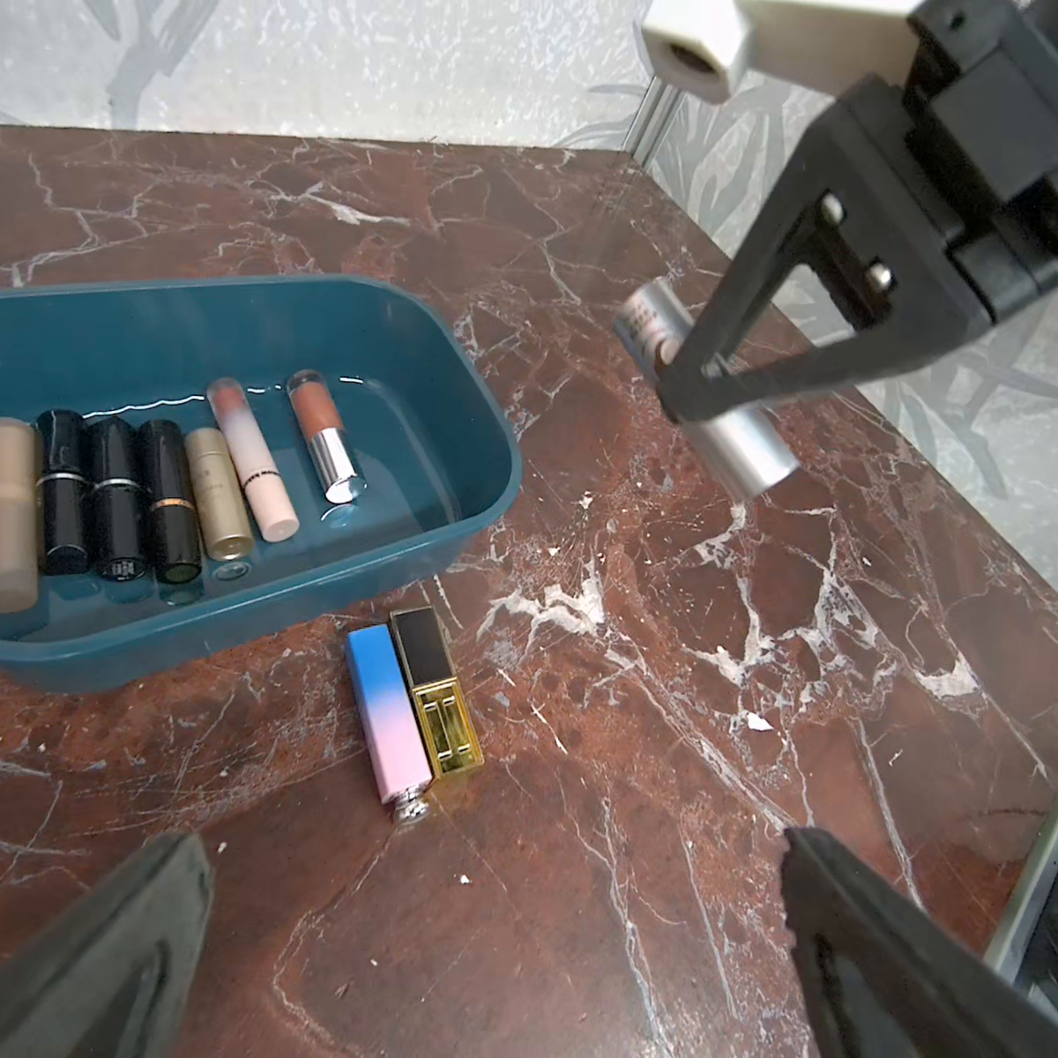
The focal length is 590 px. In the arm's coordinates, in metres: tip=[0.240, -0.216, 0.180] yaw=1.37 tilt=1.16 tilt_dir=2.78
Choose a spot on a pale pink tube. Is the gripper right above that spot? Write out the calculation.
Pale pink tube: pixel (252, 473)
Where the gripper would land: (337, 952)
Error right in the image ≈ -0.073 m
Error up in the image ≈ 0.183 m
Image right, in the arm's axes = (cos(yaw), sin(yaw)) = (cos(1.37), sin(1.37)) = (0.199, 0.980)
Image up, in the arm's axes = (-sin(yaw), cos(yaw)) = (-0.980, 0.199)
Move = error right × image right + error up × image up = -0.073 × (0.199, 0.980) + 0.183 × (-0.980, 0.199) = (-0.194, -0.035) m
New position = tip + move = (0.240, -0.216) + (-0.194, -0.035) = (0.046, -0.251) m
Distance to move = √((-0.194)² + (-0.035)²) = 0.197 m
Lined up (within 0.02 m)? 0.197 ≥ 0.02, so no
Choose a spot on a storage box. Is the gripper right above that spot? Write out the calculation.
Storage box: pixel (159, 338)
Where the gripper would land: (337, 952)
Error right in the image ≈ -0.129 m
Error up in the image ≈ 0.231 m
Image right, in the arm's axes = (cos(yaw), sin(yaw)) = (cos(1.37), sin(1.37)) = (0.199, 0.980)
Image up, in the arm's axes = (-sin(yaw), cos(yaw)) = (-0.980, 0.199)
Move = error right × image right + error up × image up = -0.129 × (0.199, 0.980) + 0.231 × (-0.980, 0.199) = (-0.252, -0.080) m
New position = tip + move = (0.240, -0.216) + (-0.252, -0.080) = (-0.012, -0.296) m
Distance to move = √((-0.252)² + (-0.080)²) = 0.264 m
Lined up (within 0.02 m)? 0.264 ≥ 0.02, so no
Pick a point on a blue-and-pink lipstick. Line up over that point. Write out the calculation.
Blue-and-pink lipstick: pixel (388, 716)
Where the gripper would land: (337, 952)
Error right in the image ≈ 0.007 m
Error up in the image ≈ 0.079 m
Image right, in the arm's axes = (cos(yaw), sin(yaw)) = (cos(1.37), sin(1.37)) = (0.199, 0.980)
Image up, in the arm's axes = (-sin(yaw), cos(yaw)) = (-0.980, 0.199)
Move = error right × image right + error up × image up = 0.007 × (0.199, 0.980) + 0.079 × (-0.980, 0.199) = (-0.076, 0.023) m
New position = tip + move = (0.240, -0.216) + (-0.076, 0.023) = (0.164, -0.193) m
Distance to move = √((-0.076)² + 0.023²) = 0.079 m
Lined up to begin with (within 0.02 m)? 0.079 ≥ 0.02, so no
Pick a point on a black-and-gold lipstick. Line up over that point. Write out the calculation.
Black-and-gold lipstick: pixel (435, 694)
Where the gripper would land: (337, 952)
Error right in the image ≈ 0.028 m
Error up in the image ≈ 0.089 m
Image right, in the arm's axes = (cos(yaw), sin(yaw)) = (cos(1.37), sin(1.37)) = (0.199, 0.980)
Image up, in the arm's axes = (-sin(yaw), cos(yaw)) = (-0.980, 0.199)
Move = error right × image right + error up × image up = 0.028 × (0.199, 0.980) + 0.089 × (-0.980, 0.199) = (-0.082, 0.045) m
New position = tip + move = (0.240, -0.216) + (-0.082, 0.045) = (0.158, -0.171) m
Distance to move = √((-0.082)² + 0.045²) = 0.094 m
Lined up to begin with (within 0.02 m)? 0.094 ≥ 0.02, so no
